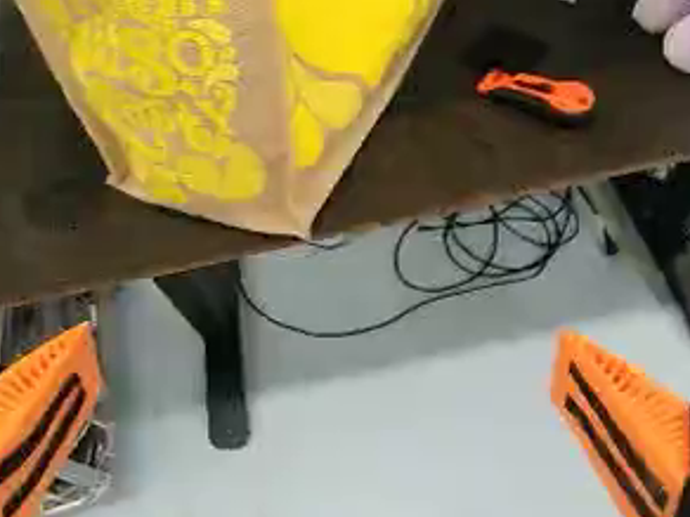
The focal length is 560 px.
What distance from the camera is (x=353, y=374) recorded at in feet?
3.393

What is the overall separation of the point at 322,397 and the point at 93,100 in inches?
28.16

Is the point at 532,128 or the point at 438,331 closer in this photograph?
the point at 532,128

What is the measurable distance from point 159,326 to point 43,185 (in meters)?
0.633

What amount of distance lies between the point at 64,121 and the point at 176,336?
2.004 ft

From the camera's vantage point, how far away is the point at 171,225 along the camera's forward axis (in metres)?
0.490

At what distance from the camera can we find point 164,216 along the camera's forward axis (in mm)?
496

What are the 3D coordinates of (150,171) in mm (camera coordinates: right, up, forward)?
(-162, 73, 456)

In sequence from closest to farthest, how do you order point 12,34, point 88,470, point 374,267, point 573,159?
point 573,159, point 12,34, point 88,470, point 374,267

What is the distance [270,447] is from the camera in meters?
0.986

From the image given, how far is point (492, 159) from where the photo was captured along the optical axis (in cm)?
48.5

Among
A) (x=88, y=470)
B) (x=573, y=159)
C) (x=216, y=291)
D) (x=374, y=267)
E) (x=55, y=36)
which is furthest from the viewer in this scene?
(x=374, y=267)

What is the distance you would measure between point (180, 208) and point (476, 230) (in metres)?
0.791

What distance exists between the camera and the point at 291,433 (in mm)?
994

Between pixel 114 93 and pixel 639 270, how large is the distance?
991mm

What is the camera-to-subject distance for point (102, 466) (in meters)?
0.887

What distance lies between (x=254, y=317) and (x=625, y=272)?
2.317 feet

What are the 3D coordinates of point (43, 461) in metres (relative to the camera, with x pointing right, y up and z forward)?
(-0.078, -0.052, 0.145)

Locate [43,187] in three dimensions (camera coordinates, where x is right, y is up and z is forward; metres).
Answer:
(-0.291, 0.069, 0.528)

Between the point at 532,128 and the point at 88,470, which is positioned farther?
the point at 88,470

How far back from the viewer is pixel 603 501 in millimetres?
900

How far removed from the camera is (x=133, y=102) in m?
0.407

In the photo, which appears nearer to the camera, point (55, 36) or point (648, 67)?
point (55, 36)
